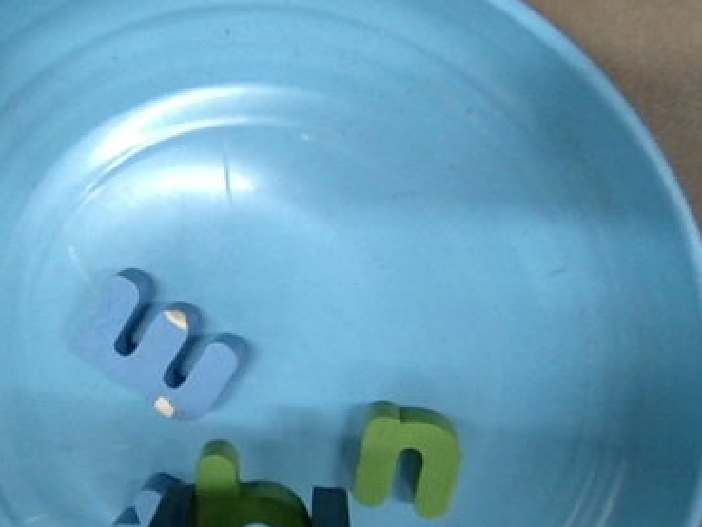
Work out how far the point at (489,370) is from the camera's viewpoint.
=> 174 mm
Say how far the point at (301,419) is from the point at (61,482).
=> 66 mm
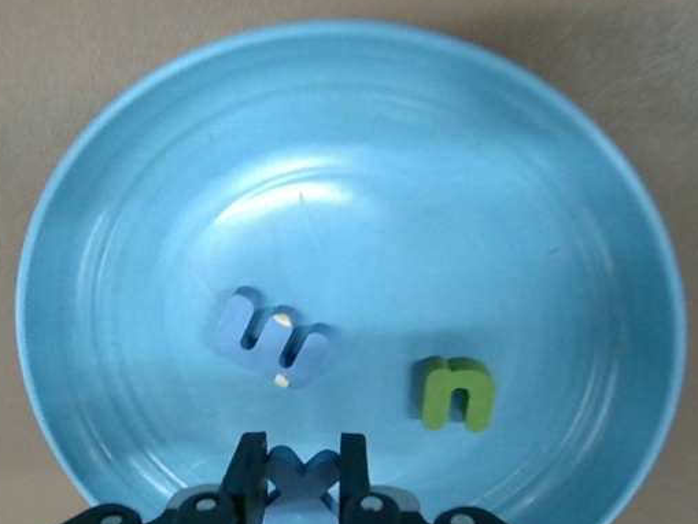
Work out how far the point at (528,41) is from the camera's viewpoint.
=> 154 mm
Say how far the point at (242,95) is from the point at (388,135).
=> 43 mm
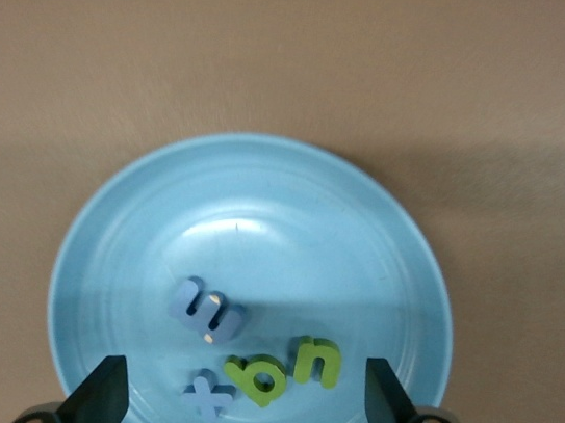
Work out how far the point at (68,151) is from the camera's viewpoint.
=> 217 mm
Say how far the point at (386,246) is from the point at (41,120).
=> 195 mm
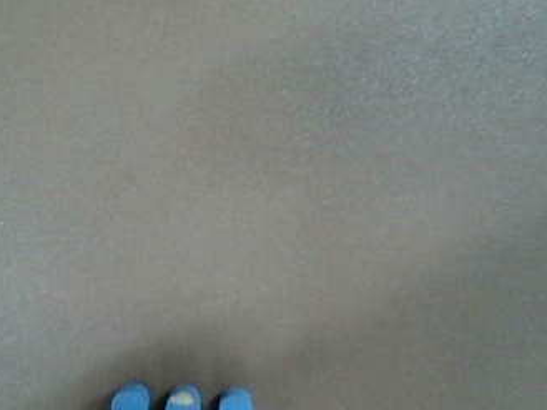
Work out how far the point at (98,259) is from the camera's viewpoint.
=> 164 mm
Say how far the point at (39,155) is from the point at (110,62).
=> 30 mm
